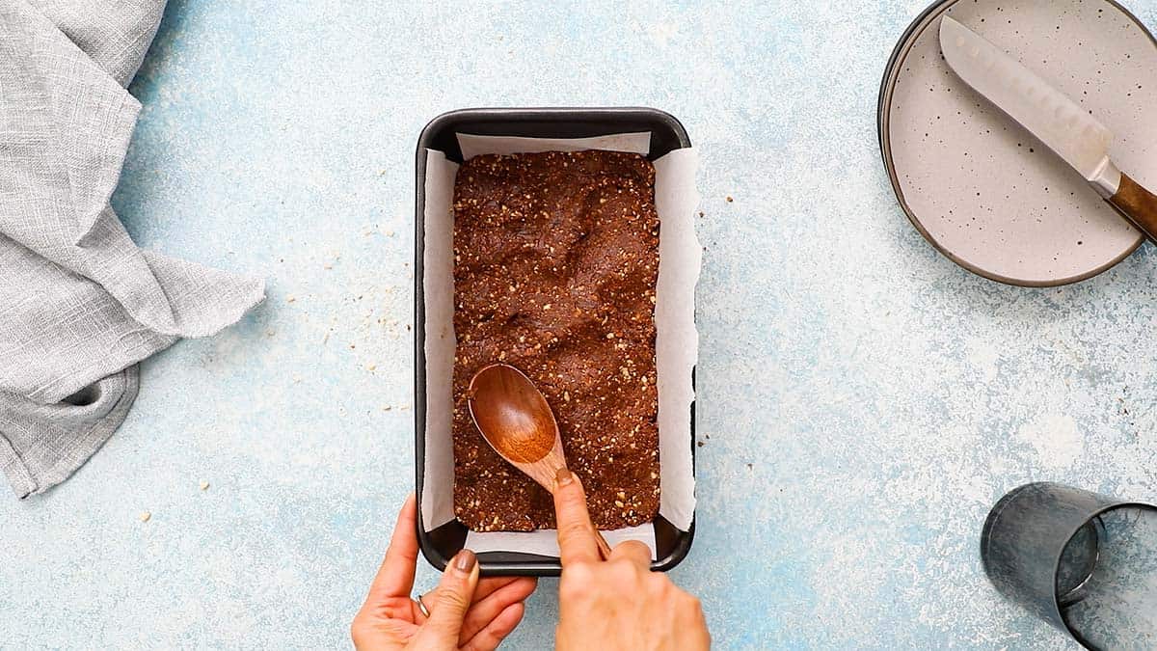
Q: What's the black loaf pan's width, in centimeters? No need to be exact. Digits only.
A: 16
Q: How long is the black loaf pan from one end to the other, in centimeters? No need to be exact. Digits only.
A: 24
Q: I'm curious how wide the wooden spoon @ 520,426 is. In centimeters, please. No need to be exact. Digits only.
A: 4
Q: How distant is the wooden spoon @ 520,426 from the white parchment paper lining @ 664,323, in centimeters? No need to be exact. Digits only.
A: 10
Q: Quick one: depth of the white parchment paper lining, in centimeters? No need to be exact. Digits only.
A: 54
